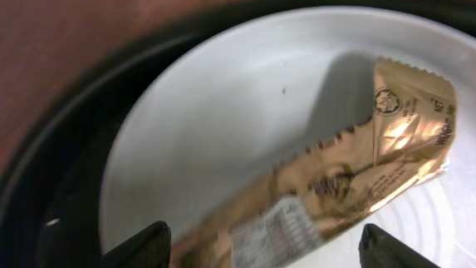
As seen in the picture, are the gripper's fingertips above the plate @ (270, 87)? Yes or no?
no
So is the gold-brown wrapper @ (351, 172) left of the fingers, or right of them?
right
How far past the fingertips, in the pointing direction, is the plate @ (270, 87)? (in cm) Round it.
4 centimeters
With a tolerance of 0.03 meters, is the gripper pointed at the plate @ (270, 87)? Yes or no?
no
